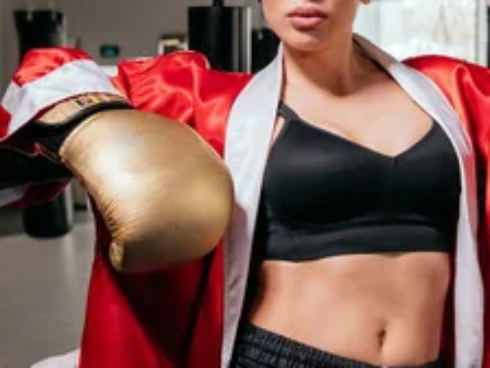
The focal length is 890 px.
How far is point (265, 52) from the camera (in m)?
5.740
